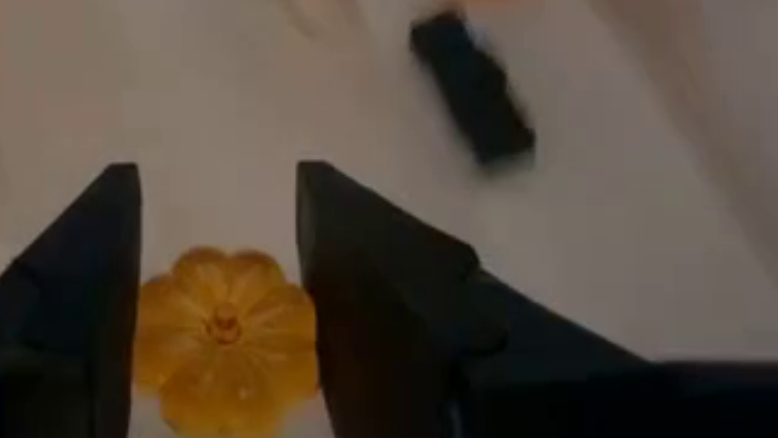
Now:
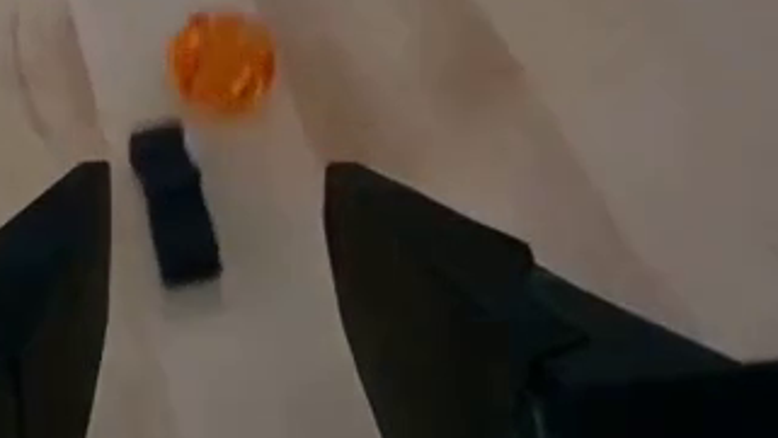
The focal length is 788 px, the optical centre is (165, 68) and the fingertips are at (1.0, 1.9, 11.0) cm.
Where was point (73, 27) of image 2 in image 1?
out of view
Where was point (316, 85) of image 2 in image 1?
out of view
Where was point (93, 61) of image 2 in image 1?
out of view
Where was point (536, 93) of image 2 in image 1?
out of view
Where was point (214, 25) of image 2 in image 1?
out of view
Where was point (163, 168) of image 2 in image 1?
[458, 59]
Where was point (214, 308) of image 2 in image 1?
[536, 184]
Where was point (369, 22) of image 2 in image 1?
out of view
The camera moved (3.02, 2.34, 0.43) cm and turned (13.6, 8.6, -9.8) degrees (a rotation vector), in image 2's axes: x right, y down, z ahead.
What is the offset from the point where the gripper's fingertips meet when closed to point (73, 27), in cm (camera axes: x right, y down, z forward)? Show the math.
In image 1: out of view, so can't triangulate
Depth by eye ≈ 18.9 cm
Right of the camera = (x - centre x) * depth / focal length = (73 - 165) * 18.9 / 788 = -2.2 cm
Down from the camera = (y - centre y) * depth / focal length = (27 - 68) * 18.9 / 788 = -1.0 cm
Offset = (right, down, depth) - fingertips = (-2.2, -1.0, 18.9) - (1.0, 1.9, 11.0) = (-3.2, -2.9, 7.9) cm
Between the fingers? no
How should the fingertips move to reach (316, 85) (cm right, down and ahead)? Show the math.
In image 1: out of view, so can't triangulate
Depth by eye ≈ 17.4 cm
Right of the camera = (x - centre x) * depth / focal length = (316 - 165) * 17.4 / 788 = 3.3 cm
Down from the camera = (y - centre y) * depth / focal length = (85 - 68) * 17.4 / 788 = 0.4 cm
Offset = (right, down, depth) - fingertips = (3.3, 0.4, 17.4) - (1.0, 1.9, 11.0) = (2.3, -1.5, 6.4) cm
Between the fingers? no
